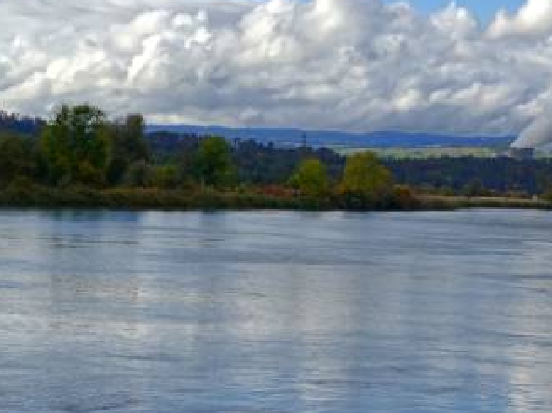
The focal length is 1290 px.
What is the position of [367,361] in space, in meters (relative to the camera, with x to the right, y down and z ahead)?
(1.84, 3.14, 25.89)

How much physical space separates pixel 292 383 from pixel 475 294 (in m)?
21.3

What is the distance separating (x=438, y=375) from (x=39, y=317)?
468 inches

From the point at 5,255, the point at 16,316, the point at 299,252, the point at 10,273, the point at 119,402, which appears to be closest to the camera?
the point at 119,402

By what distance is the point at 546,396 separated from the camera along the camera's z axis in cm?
2164

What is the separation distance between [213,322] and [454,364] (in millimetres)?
8261

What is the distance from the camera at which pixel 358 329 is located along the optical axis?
31628 mm

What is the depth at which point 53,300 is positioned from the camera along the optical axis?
119 ft

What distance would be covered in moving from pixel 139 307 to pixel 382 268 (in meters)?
21.0

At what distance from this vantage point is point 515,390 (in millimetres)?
22265

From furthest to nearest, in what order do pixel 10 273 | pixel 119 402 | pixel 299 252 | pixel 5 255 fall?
pixel 299 252 > pixel 5 255 > pixel 10 273 > pixel 119 402

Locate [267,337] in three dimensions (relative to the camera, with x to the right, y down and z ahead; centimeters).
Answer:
(-19, 299, 2927)

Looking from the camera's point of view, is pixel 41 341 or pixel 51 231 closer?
pixel 41 341

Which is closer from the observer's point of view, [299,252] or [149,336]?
[149,336]

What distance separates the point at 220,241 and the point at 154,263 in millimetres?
21787

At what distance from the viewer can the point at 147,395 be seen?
833 inches

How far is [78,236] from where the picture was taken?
72267 millimetres

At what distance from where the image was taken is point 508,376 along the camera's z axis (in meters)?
23.9

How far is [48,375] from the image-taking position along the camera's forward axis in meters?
23.0

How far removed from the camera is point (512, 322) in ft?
111

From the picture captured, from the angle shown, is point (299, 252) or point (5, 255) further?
point (299, 252)

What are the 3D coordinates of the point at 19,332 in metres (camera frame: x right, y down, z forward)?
(-5.65, 2.80, 28.89)

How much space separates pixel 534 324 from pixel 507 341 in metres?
4.14
